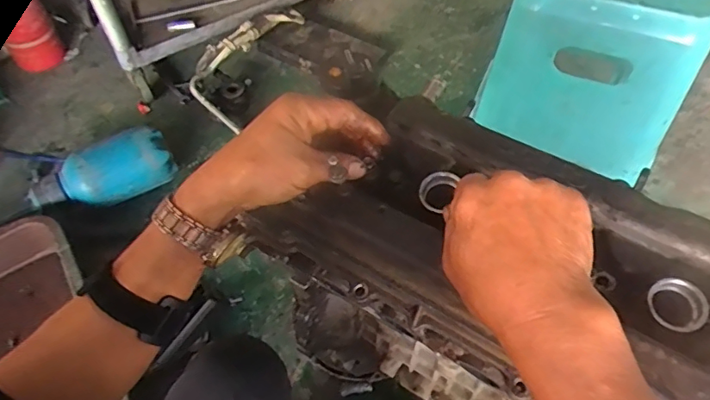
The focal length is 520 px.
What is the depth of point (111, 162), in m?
1.020
